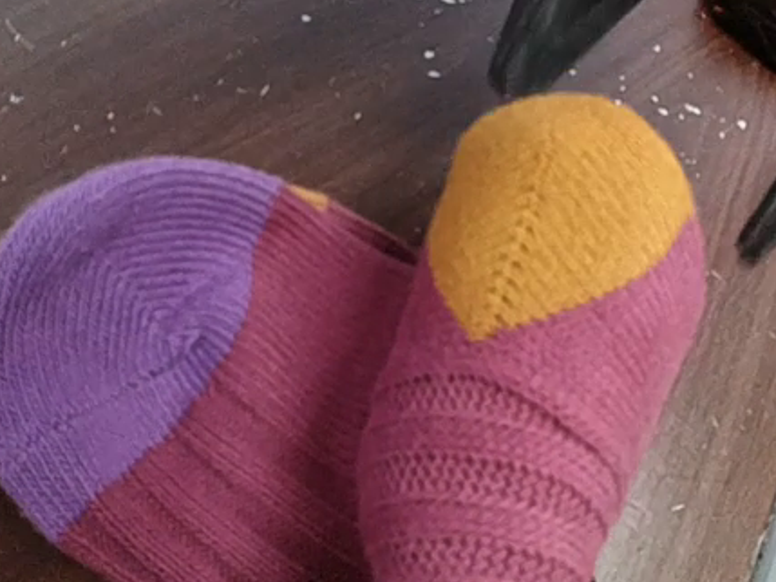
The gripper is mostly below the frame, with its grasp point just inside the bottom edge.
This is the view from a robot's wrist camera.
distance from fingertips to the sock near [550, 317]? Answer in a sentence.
The straight-line distance between the gripper tips and the sock near [550, 317] is 4.8 centimeters.
